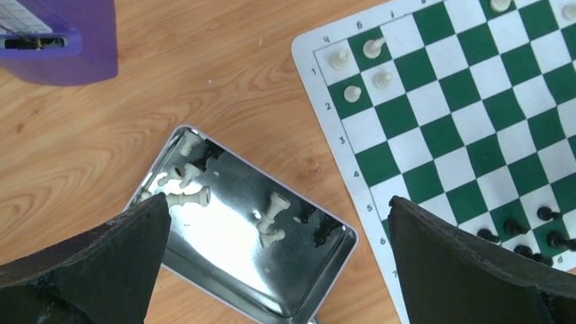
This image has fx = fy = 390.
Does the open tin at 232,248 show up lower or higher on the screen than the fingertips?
lower
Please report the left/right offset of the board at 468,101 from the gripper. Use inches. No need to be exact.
8 inches right
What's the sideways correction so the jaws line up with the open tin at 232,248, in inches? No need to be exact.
2 inches left
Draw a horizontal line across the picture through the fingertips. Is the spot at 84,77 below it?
no
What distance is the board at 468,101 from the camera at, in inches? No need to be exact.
16 inches
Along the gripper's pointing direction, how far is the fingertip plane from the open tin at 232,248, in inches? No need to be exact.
4 inches
